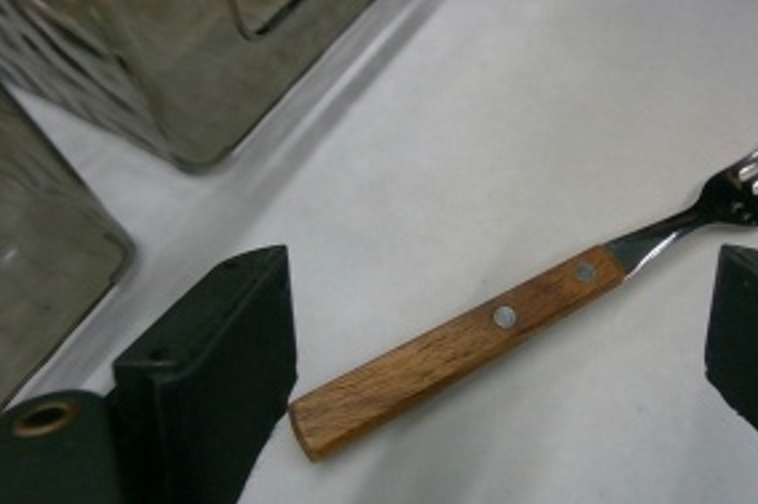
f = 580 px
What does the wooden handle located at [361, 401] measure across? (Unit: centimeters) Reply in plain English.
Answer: The wooden handle located at [361, 401] measures 1.4 centimeters across.
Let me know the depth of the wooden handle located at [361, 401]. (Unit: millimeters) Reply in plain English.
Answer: From the lens, the wooden handle located at [361, 401] is about 147 millimeters away.
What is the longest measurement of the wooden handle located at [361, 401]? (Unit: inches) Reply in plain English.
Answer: The length of the wooden handle located at [361, 401] is about 3.8 inches.
